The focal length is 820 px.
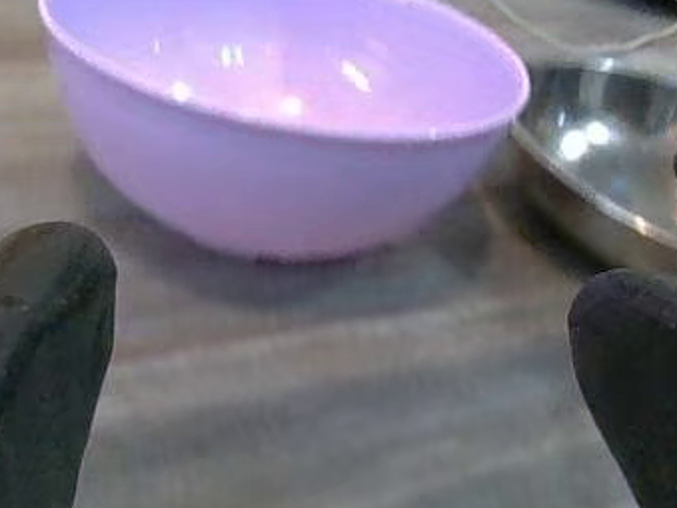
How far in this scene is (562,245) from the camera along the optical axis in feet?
0.942

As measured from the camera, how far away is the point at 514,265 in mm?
272

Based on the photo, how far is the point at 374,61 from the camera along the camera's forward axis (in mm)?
293

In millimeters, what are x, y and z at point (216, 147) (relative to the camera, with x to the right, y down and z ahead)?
(-29, -25, 189)

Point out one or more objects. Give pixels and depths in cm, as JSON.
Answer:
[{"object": "lilac bowl", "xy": [282, 95], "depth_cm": 29.6}]

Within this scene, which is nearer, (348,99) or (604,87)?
(348,99)

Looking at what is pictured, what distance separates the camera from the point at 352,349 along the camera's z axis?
221mm

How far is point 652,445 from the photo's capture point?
90 mm

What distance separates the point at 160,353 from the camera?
0.203 meters

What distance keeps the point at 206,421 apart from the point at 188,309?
0.133 ft

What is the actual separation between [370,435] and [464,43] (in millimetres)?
144

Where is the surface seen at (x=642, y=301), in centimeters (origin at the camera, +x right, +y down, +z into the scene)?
(3.5, 0.5, 9.4)

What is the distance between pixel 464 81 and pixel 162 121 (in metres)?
0.120

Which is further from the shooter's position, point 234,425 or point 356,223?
point 356,223

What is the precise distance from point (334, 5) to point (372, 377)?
0.149 m

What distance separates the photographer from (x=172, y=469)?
0.175m

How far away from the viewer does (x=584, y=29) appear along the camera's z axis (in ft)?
1.783

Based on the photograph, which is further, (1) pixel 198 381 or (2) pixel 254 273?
(2) pixel 254 273
